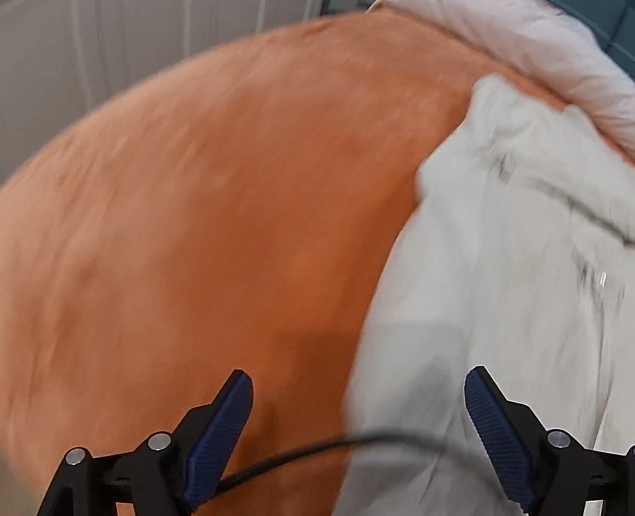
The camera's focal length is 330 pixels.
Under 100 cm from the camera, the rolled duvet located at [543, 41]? yes
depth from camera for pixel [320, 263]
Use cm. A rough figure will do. 18 cm
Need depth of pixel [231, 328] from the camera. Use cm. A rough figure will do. 15 cm
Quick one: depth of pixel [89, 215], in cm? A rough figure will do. 18 cm
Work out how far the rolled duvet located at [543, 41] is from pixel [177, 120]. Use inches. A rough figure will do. 34 in
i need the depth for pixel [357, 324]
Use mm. 166 mm
